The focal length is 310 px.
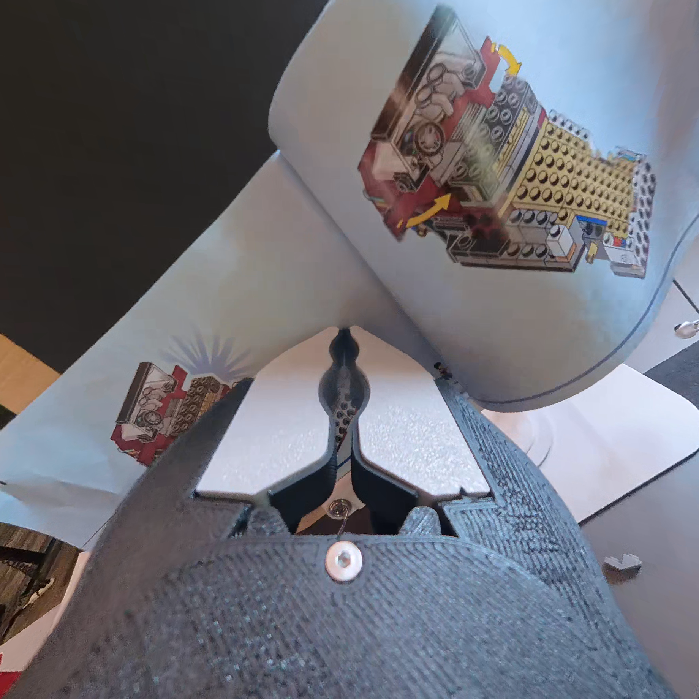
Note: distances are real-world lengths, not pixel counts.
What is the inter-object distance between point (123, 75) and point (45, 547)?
434.5 centimetres

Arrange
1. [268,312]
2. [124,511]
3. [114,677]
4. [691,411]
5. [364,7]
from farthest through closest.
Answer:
[691,411], [268,312], [364,7], [124,511], [114,677]

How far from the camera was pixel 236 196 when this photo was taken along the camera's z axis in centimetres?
11.8

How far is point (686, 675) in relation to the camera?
16.0 cm

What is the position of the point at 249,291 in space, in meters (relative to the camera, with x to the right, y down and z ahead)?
(-0.041, -0.023, 0.125)

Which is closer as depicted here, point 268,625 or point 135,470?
point 268,625

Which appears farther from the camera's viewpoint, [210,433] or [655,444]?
[655,444]

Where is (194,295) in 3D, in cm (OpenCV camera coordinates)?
(-6.4, -2.2, 12.5)

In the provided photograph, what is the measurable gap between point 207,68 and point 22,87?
62 mm

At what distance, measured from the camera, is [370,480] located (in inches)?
2.74

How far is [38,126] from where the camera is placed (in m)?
0.107

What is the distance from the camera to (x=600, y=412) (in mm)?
246

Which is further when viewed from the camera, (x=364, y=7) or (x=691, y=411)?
(x=691, y=411)

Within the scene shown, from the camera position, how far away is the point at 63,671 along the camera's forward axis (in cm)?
4.0

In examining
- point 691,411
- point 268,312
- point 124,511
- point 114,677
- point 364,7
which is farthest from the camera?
point 691,411

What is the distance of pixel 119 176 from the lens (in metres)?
0.115

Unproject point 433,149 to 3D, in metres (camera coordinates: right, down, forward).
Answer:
(0.024, -0.058, 0.089)

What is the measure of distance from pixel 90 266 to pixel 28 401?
6.8cm

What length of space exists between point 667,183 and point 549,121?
0.219 feet

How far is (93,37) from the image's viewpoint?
0.335ft

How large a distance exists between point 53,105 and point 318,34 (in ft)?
0.317

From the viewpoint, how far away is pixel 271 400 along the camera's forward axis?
0.285 feet

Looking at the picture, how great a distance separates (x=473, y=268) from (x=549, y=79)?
5.9cm
